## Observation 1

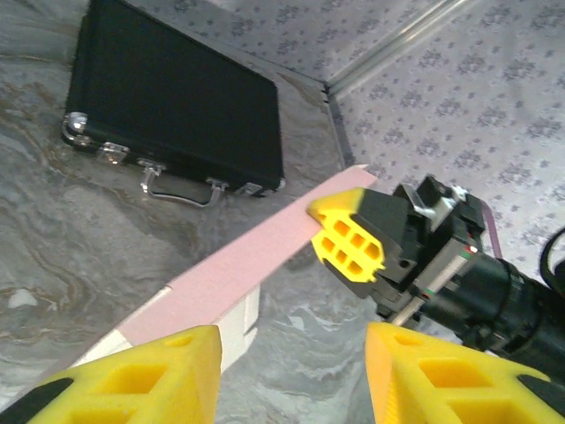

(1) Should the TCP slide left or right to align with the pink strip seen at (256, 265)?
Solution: left
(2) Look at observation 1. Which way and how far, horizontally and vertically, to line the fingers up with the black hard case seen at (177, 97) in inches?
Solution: left: 5.9 inches / up: 0.5 inches
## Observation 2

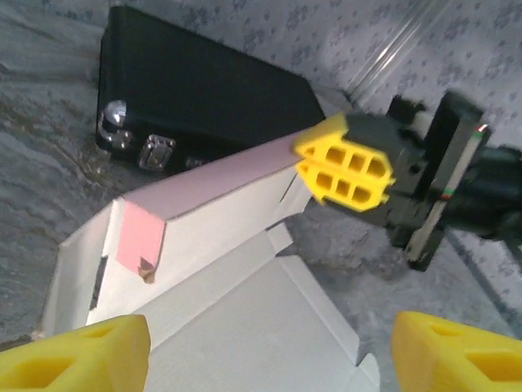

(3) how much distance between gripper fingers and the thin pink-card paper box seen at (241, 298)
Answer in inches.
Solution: 9.6 inches
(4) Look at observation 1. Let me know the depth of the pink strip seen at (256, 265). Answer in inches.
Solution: 7.5 inches
